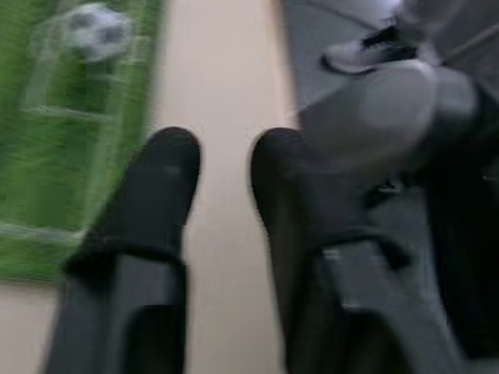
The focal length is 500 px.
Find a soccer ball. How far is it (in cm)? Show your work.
Location: (99, 30)
Opposite edges: (66, 33), (130, 33)
Apparent size = 130 - 66 = 64 px
Physical size ≈ 2.6 cm
Depth = focal length × physical size / apparent size = 500 × 2.6 / 64 = 20.3 cm
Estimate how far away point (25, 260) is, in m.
0.14
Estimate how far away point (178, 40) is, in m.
0.21
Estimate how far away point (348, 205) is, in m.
0.07
